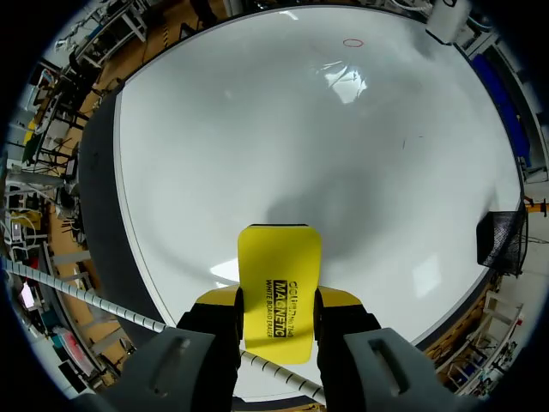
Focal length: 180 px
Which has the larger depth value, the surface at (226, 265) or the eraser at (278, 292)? the surface at (226, 265)
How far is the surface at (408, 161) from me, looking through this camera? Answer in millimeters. around 155 millimetres
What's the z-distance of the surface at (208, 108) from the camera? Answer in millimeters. around 166 millimetres
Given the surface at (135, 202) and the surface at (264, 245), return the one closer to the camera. the surface at (264, 245)
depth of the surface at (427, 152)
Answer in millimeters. around 154 millimetres
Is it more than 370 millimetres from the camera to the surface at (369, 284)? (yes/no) no
